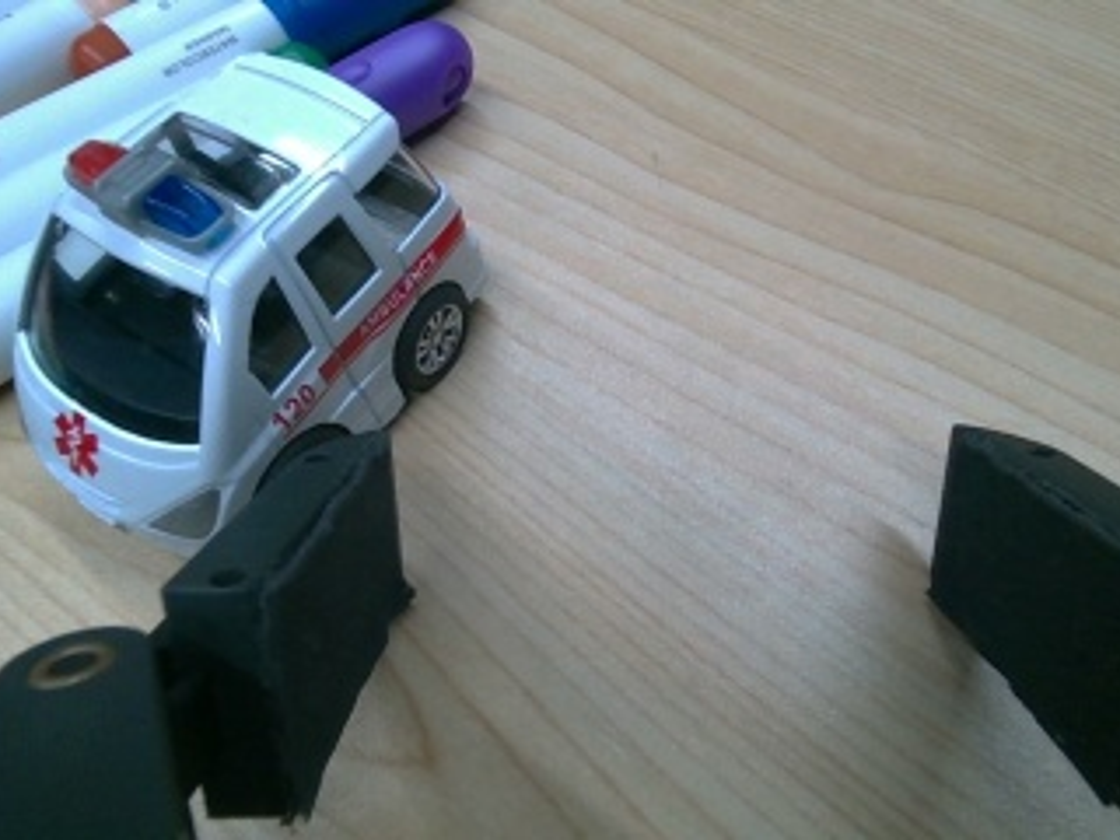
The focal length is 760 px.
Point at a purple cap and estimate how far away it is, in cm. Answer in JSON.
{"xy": [411, 71], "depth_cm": 13.9}
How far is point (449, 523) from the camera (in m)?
0.109
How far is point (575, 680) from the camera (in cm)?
9.8
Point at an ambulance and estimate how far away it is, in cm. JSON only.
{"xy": [236, 278], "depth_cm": 8.5}
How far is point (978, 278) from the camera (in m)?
0.131
